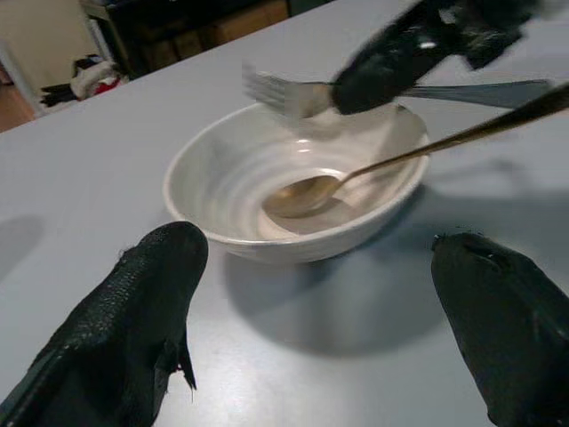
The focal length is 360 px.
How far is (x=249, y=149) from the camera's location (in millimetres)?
285

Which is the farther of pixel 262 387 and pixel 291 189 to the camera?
pixel 291 189

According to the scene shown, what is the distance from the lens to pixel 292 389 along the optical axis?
0.603 ft

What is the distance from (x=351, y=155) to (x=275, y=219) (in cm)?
7.3

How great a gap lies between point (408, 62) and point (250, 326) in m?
0.168

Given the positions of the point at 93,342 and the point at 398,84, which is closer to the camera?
the point at 93,342

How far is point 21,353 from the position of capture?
0.237 m

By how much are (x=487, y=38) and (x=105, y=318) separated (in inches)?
7.61

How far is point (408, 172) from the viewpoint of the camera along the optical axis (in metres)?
0.201

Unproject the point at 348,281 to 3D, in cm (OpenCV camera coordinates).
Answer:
(3.7, 4.1, 22.4)

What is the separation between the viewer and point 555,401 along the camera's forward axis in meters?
0.063

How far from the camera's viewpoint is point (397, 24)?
183mm

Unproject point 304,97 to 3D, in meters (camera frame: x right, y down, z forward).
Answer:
(0.010, -0.071, 0.220)

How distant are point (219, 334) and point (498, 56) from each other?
21.3 cm

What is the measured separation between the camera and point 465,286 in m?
0.084

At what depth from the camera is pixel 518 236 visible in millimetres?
223

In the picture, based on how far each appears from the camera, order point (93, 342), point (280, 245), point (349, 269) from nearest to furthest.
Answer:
point (93, 342) < point (280, 245) < point (349, 269)

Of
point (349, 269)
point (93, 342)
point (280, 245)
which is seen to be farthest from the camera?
point (349, 269)

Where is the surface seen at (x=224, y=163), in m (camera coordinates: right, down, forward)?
(-0.048, -0.039, 0.275)

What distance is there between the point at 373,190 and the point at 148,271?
186 mm

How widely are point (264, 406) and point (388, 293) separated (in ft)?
0.301

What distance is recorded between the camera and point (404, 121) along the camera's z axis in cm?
22.6

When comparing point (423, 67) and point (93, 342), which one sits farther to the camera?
point (423, 67)
